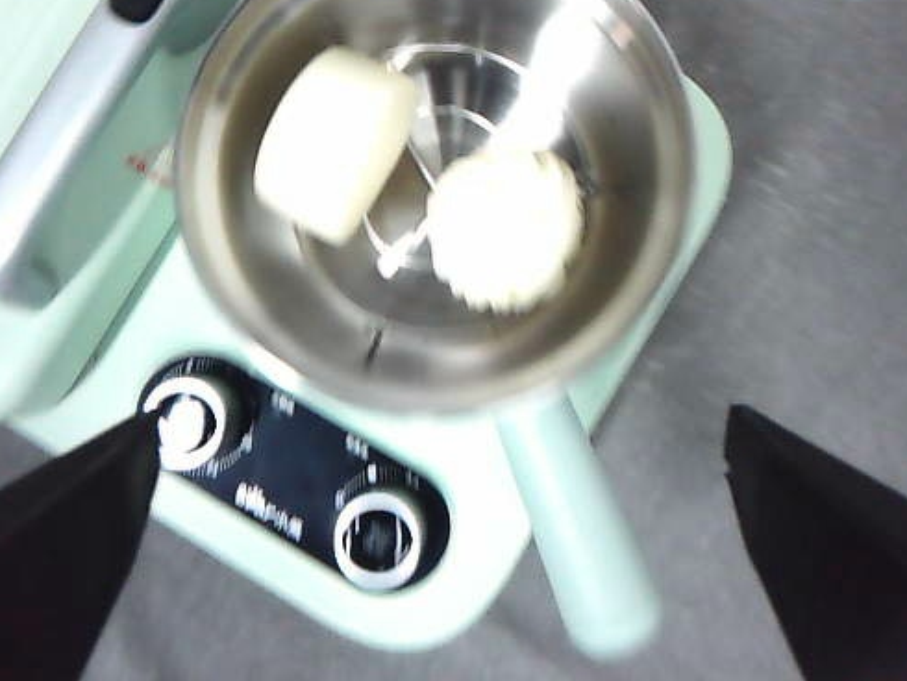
- So is the smooth cream-white rounded-rectangular bun located at (339, 128) left of the fingers, or right of them?
- Should be left.
- Vertically, in the tool's frame, how far is it from the tool tip's line to the smooth cream-white rounded-rectangular bun located at (339, 128)?
- Estimate: 0.4 inches up.
